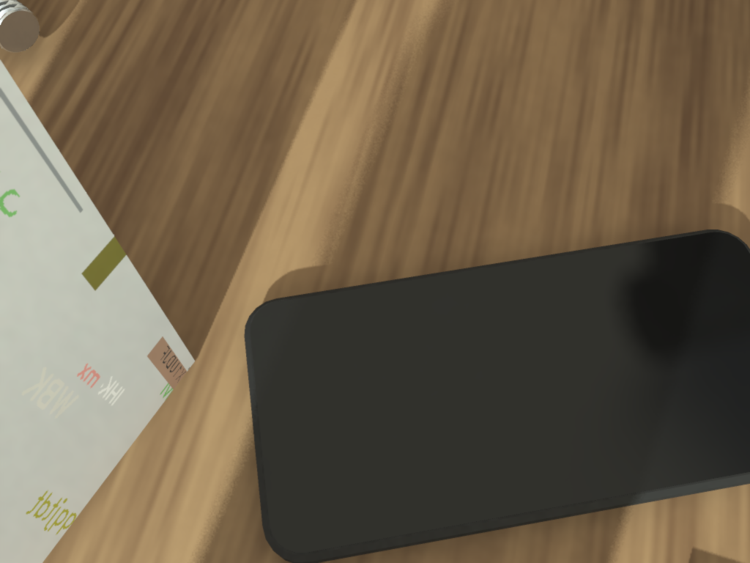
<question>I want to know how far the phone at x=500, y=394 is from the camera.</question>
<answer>199 mm.</answer>
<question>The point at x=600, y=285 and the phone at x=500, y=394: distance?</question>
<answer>46 mm.</answer>
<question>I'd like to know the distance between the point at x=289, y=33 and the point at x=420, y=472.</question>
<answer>170 mm.</answer>
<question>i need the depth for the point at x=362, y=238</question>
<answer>231 mm.</answer>
